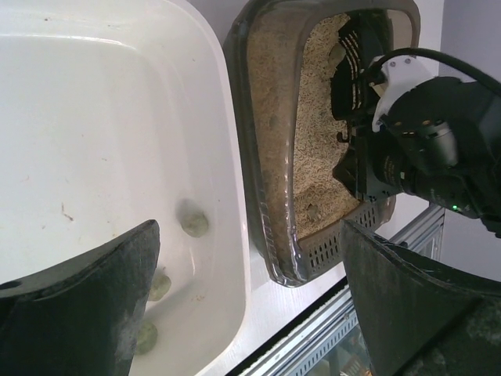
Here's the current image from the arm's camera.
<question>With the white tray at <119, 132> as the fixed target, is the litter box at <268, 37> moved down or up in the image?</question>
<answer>down</answer>
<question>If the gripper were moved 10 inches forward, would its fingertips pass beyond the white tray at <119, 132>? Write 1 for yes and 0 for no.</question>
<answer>1</answer>
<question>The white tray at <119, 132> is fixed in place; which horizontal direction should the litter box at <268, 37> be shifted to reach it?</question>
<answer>left</answer>
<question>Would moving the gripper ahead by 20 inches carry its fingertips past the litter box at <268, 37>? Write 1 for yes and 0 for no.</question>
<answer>1</answer>
